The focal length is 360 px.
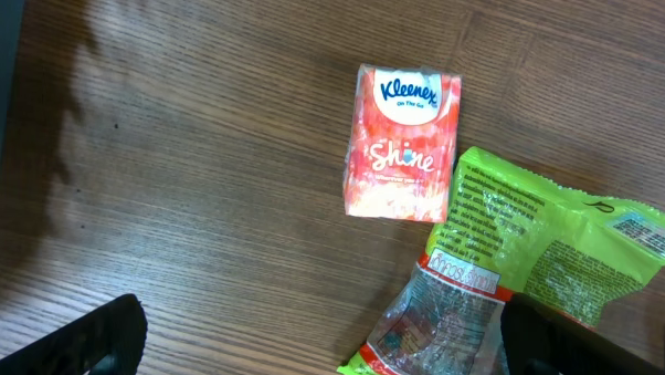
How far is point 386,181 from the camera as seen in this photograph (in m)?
0.180

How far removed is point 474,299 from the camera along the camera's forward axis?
0.682 ft

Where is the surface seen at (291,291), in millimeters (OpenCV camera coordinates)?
(-26, 66, 227)

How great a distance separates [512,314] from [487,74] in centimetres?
15.1

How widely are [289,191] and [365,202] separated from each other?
0.050m

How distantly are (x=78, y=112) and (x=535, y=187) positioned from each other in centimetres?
25.9

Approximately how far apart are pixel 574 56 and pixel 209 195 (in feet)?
0.729

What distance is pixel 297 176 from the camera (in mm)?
209

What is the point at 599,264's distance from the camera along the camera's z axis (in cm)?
21.1

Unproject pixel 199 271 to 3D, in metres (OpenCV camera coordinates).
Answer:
(-0.083, 0.052, 0.221)

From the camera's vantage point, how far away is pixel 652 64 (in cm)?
20.4

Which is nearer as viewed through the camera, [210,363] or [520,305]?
[520,305]

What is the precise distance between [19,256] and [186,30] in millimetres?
172

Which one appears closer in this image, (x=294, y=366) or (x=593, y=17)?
(x=593, y=17)

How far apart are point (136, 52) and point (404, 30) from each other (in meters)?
0.146

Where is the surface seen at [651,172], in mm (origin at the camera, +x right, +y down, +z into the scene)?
(193, -9, 219)

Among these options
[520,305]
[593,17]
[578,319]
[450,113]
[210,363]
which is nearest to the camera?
[520,305]

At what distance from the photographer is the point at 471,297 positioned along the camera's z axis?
0.207m

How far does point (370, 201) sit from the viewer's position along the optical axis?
18.3cm

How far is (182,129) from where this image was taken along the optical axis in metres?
0.201

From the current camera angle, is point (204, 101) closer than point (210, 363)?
Yes

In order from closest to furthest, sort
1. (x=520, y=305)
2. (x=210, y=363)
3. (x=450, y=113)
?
(x=520, y=305) < (x=450, y=113) < (x=210, y=363)

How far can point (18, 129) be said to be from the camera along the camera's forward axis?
197 millimetres
